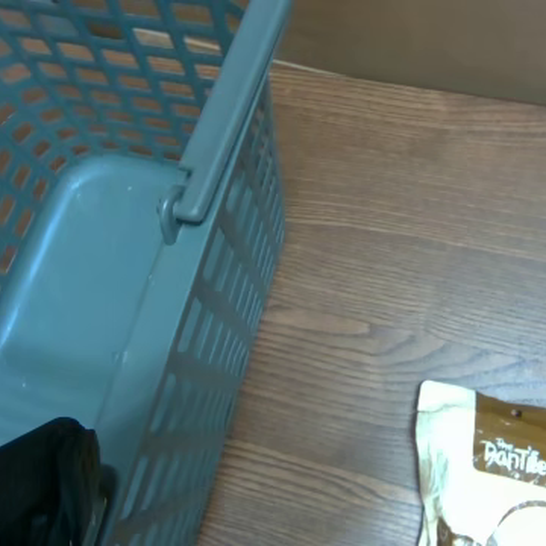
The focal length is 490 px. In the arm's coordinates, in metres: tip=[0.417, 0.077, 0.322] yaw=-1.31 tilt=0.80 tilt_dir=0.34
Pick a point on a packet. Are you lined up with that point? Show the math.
Packet: pixel (492, 442)
Going straight down, the gripper lands at: (351, 449)
Error right in the picture ≈ 0.107 m
Error up in the picture ≈ 0.006 m
Picture right, in the arm's axes = (cos(yaw), sin(yaw)) = (cos(-1.31), sin(-1.31)) = (0.258, -0.966)
Picture up, in the arm's axes = (-sin(yaw), cos(yaw)) = (0.966, 0.258)
Move = error right × picture right + error up × picture up = 0.107 × (0.258, -0.966) + 0.006 × (0.966, 0.258) = (0.033, -0.102) m
New position = tip + move = (0.417, 0.077) + (0.033, -0.102) = (0.450, -0.025) m
Distance to move = √(0.033² + (-0.102)²) = 0.107 m
Lined up (within 0.02 m)? 0.107 ≥ 0.02, so no
